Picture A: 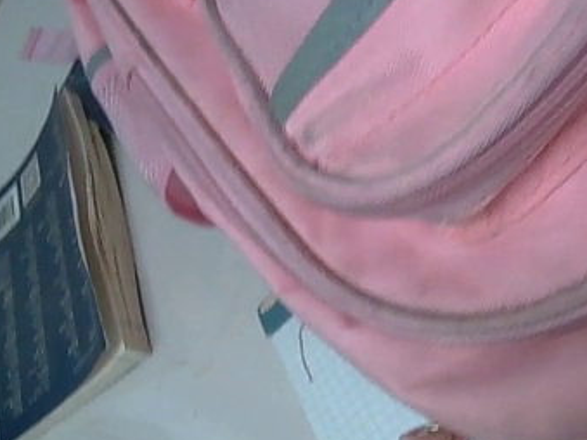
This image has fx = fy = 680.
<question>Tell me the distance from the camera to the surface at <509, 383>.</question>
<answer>0.136m</answer>
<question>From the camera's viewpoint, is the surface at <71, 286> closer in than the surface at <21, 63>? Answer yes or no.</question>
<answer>yes</answer>
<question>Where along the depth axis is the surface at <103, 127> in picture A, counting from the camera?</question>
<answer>0.442m</answer>
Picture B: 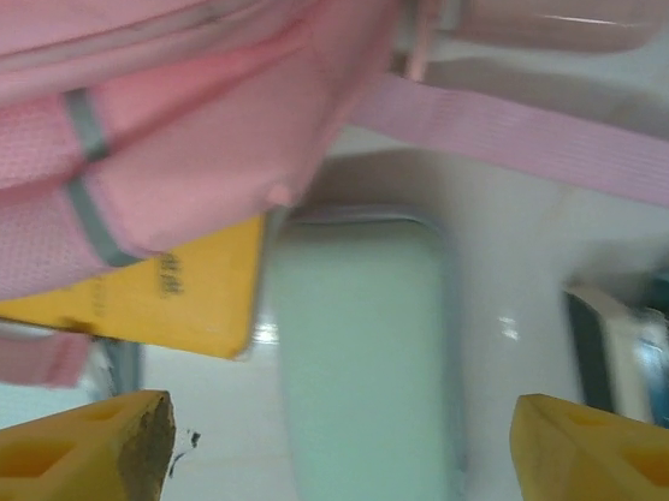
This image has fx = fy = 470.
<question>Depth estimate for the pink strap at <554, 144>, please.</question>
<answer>0.205m</answer>
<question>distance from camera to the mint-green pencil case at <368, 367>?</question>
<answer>0.192m</answer>
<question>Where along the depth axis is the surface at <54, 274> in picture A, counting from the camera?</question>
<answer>0.408m</answer>
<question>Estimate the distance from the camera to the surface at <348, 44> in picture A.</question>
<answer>0.157m</answer>
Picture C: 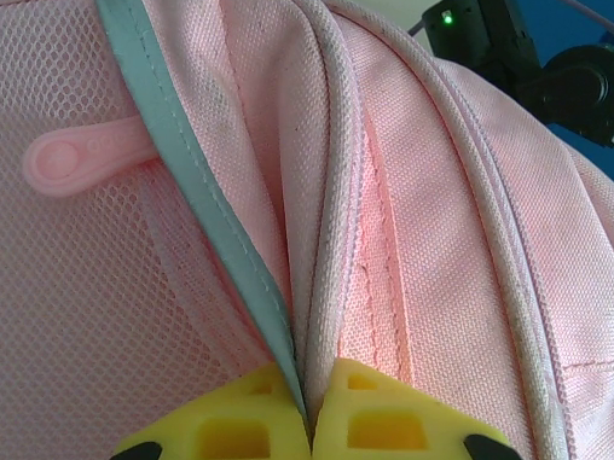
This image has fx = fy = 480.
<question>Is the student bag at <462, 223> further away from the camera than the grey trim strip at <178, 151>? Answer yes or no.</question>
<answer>yes</answer>
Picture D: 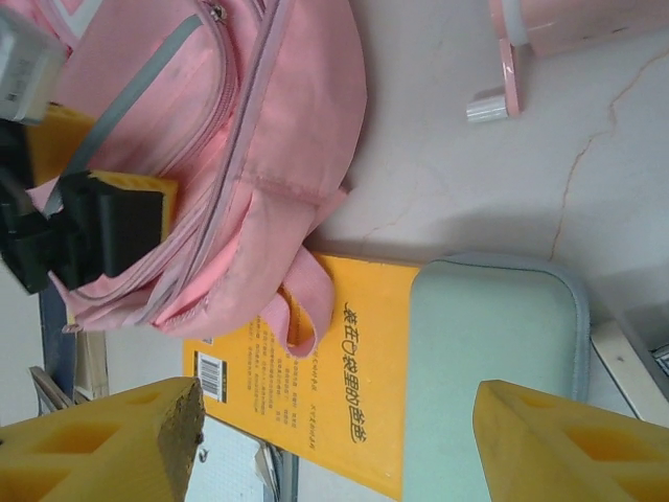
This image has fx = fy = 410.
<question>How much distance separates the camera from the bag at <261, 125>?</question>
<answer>0.199m</answer>
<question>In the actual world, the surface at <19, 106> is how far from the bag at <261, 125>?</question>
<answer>0.112m</answer>
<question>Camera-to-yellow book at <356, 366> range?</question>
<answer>0.248m</answer>
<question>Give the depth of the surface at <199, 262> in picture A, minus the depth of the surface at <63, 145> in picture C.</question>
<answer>0.250m</answer>
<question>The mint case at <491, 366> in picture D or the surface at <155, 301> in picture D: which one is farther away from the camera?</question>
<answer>the surface at <155, 301> in picture D</answer>
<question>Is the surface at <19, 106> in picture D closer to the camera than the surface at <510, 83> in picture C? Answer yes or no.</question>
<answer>yes</answer>
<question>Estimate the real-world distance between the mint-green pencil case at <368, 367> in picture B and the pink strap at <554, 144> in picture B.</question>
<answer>0.125m</answer>
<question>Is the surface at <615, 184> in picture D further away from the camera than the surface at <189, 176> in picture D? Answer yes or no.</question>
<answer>no</answer>
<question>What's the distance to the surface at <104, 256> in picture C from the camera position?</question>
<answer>0.105m</answer>
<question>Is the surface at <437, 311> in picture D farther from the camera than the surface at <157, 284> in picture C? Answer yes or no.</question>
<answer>yes</answer>
